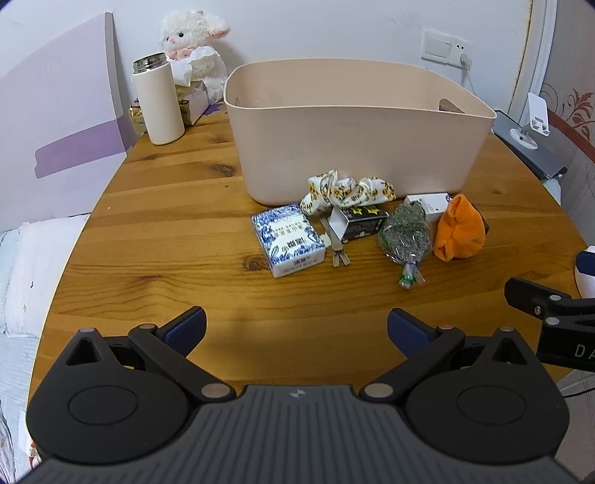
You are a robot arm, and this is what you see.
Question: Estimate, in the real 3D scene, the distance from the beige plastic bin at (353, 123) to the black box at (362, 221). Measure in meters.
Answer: approximately 0.086 meters

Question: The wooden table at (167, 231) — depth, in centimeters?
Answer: approximately 27.8 centimeters

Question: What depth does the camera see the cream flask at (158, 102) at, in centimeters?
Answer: approximately 35.4 centimeters

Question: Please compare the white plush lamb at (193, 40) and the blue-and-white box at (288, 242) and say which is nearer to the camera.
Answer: the blue-and-white box

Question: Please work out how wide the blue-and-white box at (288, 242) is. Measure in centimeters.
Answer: approximately 4.8 centimeters

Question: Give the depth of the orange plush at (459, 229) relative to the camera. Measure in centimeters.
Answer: approximately 22.6 centimeters

